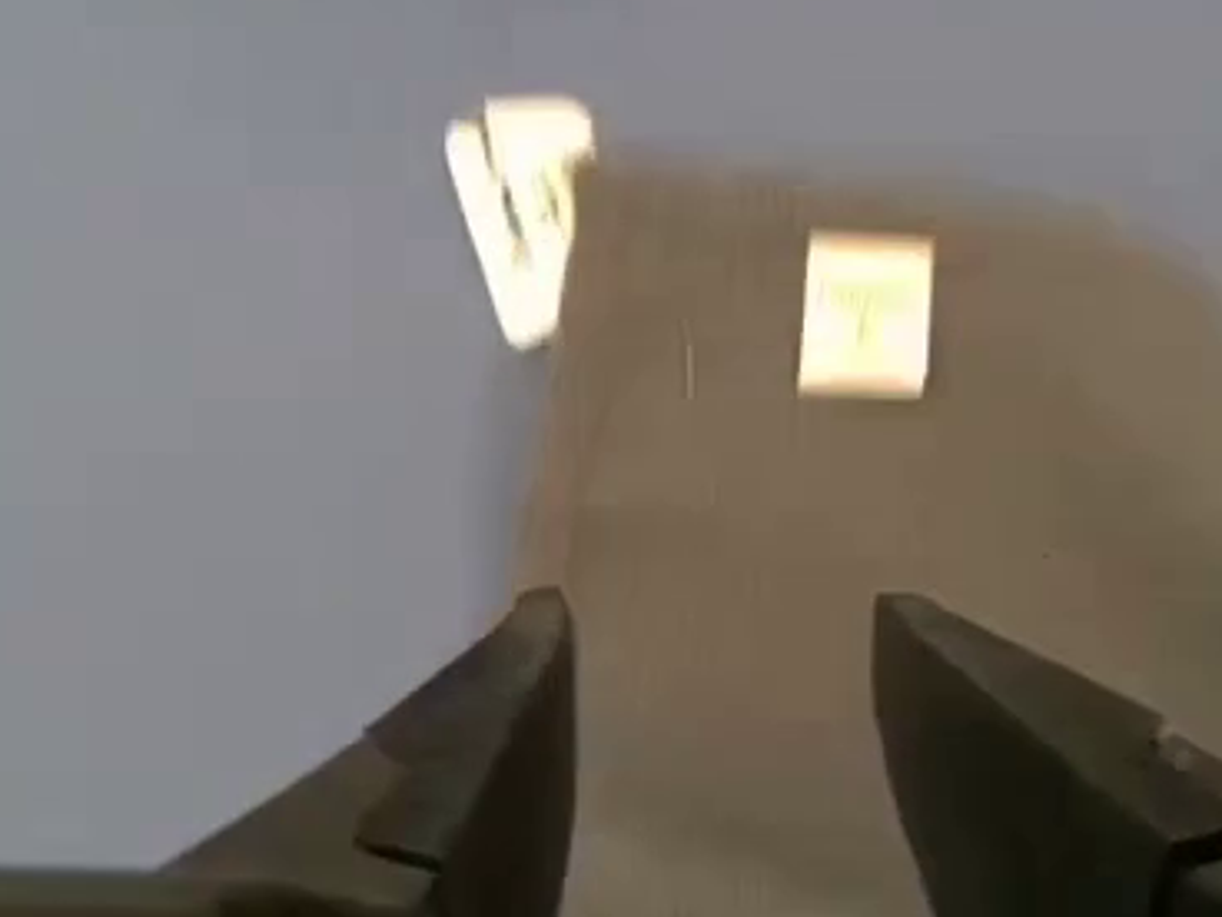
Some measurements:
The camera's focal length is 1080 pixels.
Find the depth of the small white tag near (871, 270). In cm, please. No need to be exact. 21cm
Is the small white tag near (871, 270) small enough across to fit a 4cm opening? yes
